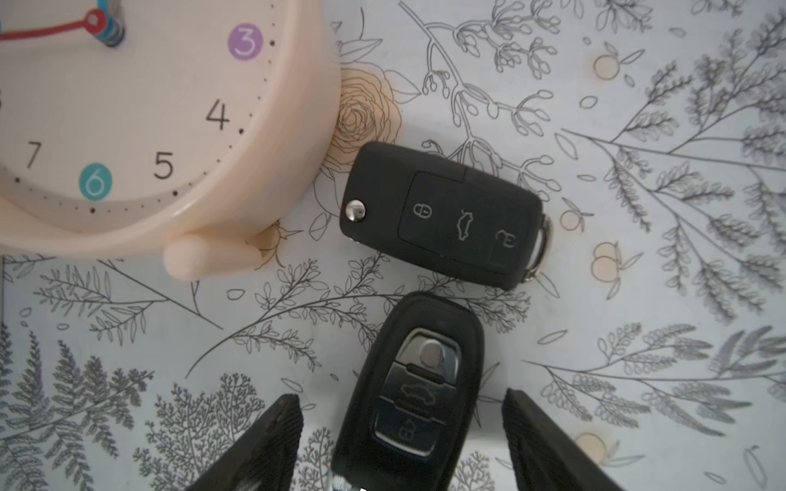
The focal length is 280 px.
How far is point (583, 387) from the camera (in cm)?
9.8
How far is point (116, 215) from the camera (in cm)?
7.6
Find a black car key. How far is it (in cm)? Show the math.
Pixel: (405, 426)
Edges: (356, 384), (469, 421)
Size in pixels = √((469 − 356)² + (421 − 384)²) = 119 px
Actual size ≈ 3.8 cm
Depth = focal length × actual size ÷ size in pixels = 280 × 3.8 ÷ 119 = 8.9 cm
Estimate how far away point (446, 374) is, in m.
0.087
